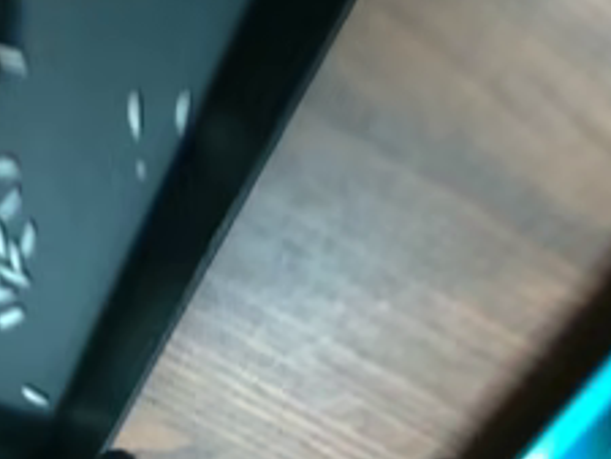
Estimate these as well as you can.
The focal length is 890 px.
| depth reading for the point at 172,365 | 181 millimetres |
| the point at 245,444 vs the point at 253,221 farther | the point at 245,444 |
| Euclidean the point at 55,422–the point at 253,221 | 68 millimetres |
